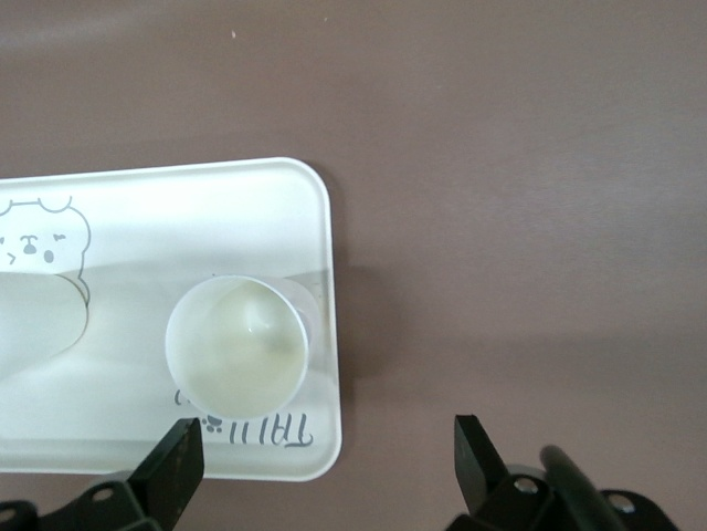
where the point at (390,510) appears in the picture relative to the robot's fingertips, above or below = Below.
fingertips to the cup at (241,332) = 157 millimetres.
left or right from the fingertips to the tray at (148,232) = Left.
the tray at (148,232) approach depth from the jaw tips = 156 millimetres.
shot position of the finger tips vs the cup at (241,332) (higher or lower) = Lower.
